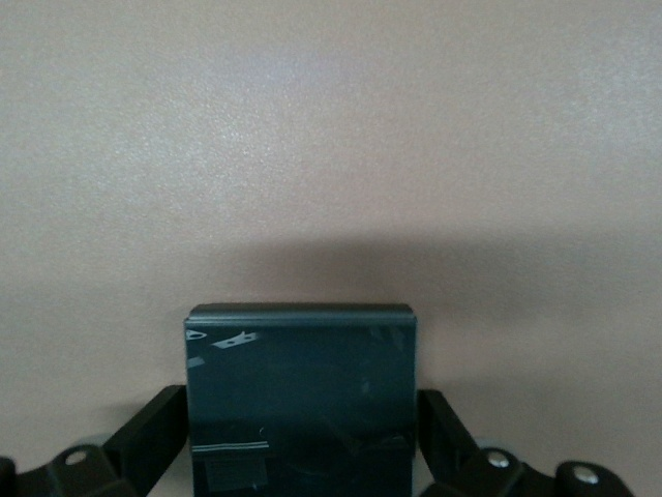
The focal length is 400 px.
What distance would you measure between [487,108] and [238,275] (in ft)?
0.332

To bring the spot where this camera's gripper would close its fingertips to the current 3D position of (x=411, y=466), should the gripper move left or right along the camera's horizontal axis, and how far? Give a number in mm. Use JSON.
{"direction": "right", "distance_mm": 36}

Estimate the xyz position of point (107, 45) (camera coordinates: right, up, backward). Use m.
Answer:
(-0.074, 0.067, -0.130)

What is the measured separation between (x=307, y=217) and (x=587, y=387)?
11.6 centimetres

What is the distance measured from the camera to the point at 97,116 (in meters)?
0.132

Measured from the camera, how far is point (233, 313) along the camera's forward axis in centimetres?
12.7

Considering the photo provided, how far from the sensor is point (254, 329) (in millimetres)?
125

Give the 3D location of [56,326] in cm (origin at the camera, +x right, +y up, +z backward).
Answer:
(-9.6, -2.7, -13.8)

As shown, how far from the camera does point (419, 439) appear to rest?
145 millimetres

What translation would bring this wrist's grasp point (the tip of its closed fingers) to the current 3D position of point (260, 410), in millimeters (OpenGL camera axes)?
(-12, 9, 37)

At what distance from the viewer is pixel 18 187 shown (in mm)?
134

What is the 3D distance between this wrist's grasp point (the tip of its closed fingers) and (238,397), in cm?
4.5

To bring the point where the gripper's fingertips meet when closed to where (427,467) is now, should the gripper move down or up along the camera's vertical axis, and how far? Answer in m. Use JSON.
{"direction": "down", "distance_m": 0.019}

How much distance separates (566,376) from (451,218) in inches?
2.77

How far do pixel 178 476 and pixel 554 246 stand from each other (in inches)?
6.17

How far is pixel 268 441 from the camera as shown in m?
0.127

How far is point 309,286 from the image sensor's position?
0.452 feet

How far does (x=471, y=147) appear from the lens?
0.439ft

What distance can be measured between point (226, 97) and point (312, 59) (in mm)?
31

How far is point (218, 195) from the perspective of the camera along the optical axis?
0.442 ft

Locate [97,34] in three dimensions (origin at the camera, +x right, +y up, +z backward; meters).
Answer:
(-0.077, 0.071, -0.130)

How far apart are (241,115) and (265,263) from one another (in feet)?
0.164
